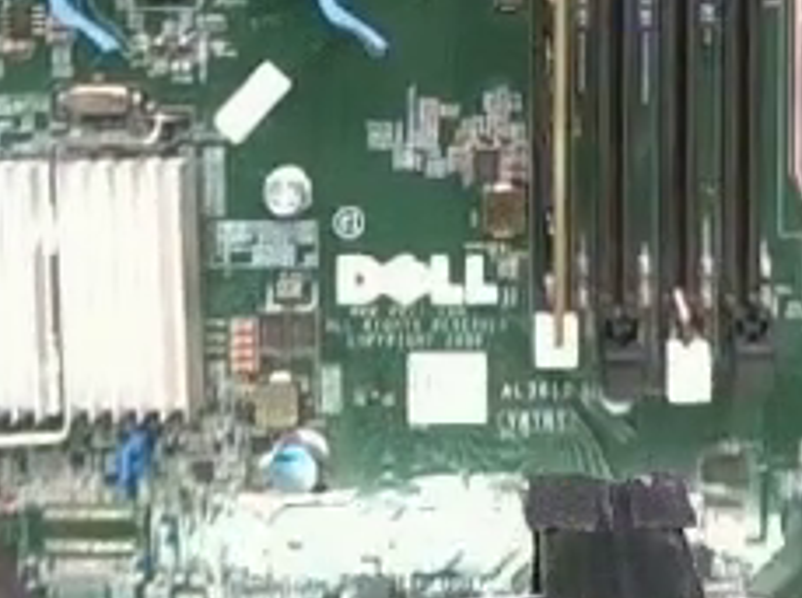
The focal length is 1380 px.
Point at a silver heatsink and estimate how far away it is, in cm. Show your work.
Location: (50, 264)
Endpoints: (51, 159), (56, 421)
Size in pixels = sqrt((56 - 51)^2 + (421 - 159)^2) = 262 px
Real size ≈ 4.3 cm
Distance from the camera = focal length * real size / size in pixels = 1380 * 4.3 / 262 = 22.6 cm
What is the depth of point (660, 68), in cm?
22.4
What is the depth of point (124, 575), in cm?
23.1
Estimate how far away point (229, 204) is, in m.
0.228
